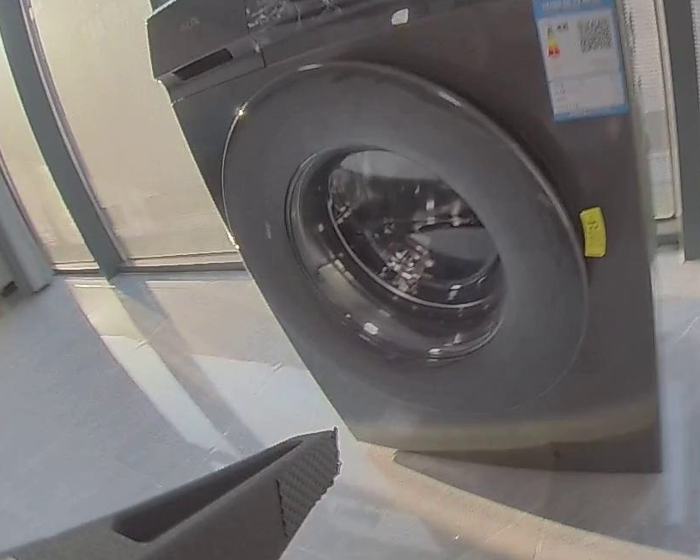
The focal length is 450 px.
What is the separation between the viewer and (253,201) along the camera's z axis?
0.61 meters

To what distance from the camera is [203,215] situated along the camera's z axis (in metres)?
2.00

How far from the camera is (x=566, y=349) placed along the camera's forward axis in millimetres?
493

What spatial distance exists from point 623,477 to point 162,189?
2.04 meters

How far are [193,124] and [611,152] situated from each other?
53.6cm

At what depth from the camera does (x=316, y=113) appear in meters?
0.49

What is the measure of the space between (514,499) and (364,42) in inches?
27.77

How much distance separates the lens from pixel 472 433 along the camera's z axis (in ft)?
2.32

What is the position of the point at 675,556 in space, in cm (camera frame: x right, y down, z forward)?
(40.4, 41.8, 46.7)

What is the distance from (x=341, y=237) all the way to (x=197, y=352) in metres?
1.10

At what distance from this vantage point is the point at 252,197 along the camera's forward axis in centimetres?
60.3

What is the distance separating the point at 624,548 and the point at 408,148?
2.056 feet

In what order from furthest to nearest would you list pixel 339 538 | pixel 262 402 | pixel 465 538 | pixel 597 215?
pixel 262 402, pixel 339 538, pixel 465 538, pixel 597 215

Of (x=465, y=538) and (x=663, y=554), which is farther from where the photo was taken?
(x=465, y=538)

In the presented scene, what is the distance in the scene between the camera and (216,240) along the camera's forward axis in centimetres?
206.4

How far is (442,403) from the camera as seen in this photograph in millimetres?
685

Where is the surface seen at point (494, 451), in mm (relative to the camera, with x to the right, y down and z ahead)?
(222, 294, 714)

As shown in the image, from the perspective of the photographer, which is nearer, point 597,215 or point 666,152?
point 597,215

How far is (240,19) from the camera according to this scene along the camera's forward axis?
46.3 cm

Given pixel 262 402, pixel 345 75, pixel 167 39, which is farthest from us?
pixel 262 402

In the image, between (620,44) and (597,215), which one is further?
(597,215)

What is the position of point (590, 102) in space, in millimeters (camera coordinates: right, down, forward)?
(193, -150, 316)

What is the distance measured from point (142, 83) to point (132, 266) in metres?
1.16
